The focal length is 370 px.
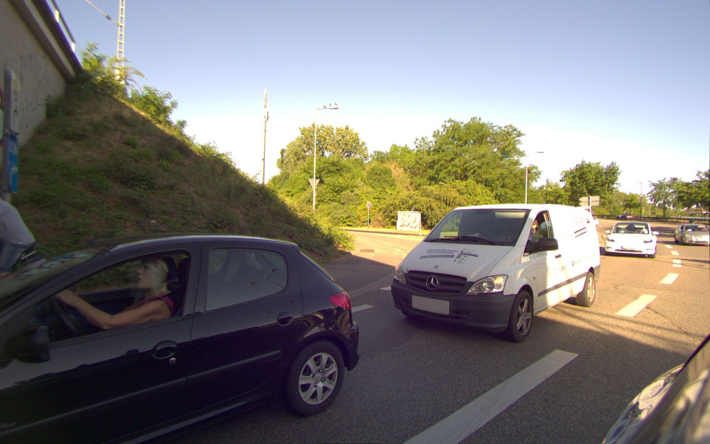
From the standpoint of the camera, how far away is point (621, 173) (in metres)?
40.2

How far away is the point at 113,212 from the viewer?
838cm

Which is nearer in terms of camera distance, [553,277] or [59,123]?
[553,277]

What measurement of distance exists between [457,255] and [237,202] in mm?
8368

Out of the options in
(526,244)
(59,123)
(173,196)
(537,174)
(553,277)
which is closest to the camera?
(526,244)

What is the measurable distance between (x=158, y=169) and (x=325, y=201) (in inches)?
1507

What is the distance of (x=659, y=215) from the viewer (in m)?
78.2

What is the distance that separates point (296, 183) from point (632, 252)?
4404cm

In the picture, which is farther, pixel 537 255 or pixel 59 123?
pixel 59 123

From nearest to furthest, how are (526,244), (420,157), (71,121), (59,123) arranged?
1. (526,244)
2. (59,123)
3. (71,121)
4. (420,157)

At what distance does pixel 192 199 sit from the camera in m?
10.4

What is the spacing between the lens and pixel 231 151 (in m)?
16.1

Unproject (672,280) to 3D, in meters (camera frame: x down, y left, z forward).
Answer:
(1.65, -8.84, 10.06)

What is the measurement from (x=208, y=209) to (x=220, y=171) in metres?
3.28

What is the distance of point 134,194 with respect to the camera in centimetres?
894

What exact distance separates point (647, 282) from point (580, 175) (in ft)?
122

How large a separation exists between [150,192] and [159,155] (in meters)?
3.02

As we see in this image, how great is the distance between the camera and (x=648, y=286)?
906 cm

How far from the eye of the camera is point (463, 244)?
533 centimetres

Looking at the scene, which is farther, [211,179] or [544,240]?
[211,179]

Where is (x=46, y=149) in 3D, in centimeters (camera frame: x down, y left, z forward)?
(-175, 813, 981)

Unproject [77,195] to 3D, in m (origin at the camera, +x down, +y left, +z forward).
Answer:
(-0.50, 6.29, 8.45)

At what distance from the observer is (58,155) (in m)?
9.76
